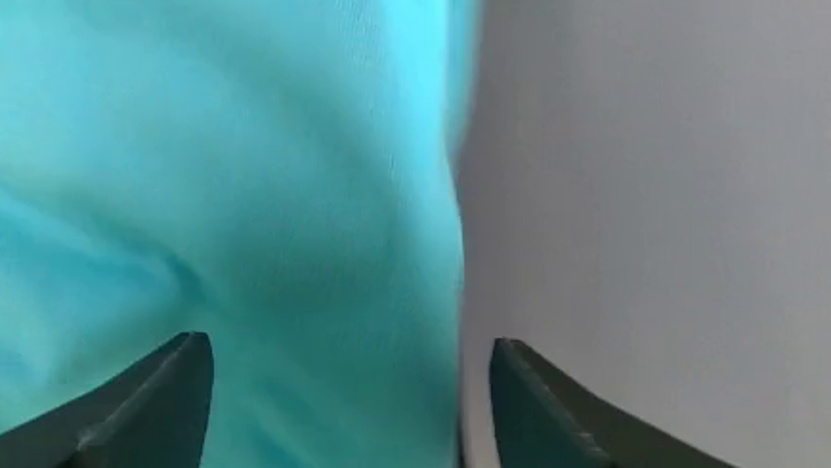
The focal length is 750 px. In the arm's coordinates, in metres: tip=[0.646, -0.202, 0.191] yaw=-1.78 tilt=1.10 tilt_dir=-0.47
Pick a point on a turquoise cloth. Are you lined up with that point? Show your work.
Turquoise cloth: pixel (62, 132)
Where the gripper would land if lowered straight down: (307, 354)
Error right in the picture ≈ -0.052 m
Error up in the picture ≈ 0.049 m
Picture right, in the arm's axes = (cos(yaw), sin(yaw)) = (cos(-1.78), sin(-1.78)) = (-0.208, -0.978)
Picture up, in the arm's axes = (-sin(yaw), cos(yaw)) = (0.978, -0.208)
Move = error right × picture right + error up × picture up = -0.052 × (-0.208, -0.978) + 0.049 × (0.978, -0.208) = (0.059, 0.041) m
New position = tip + move = (0.646, -0.202) + (0.059, 0.041) = (0.705, -0.161) m
Length of the move = √(0.059² + 0.041²) = 0.072 m
Lined up (within 0.02 m)? 0.072 ≥ 0.02, so no
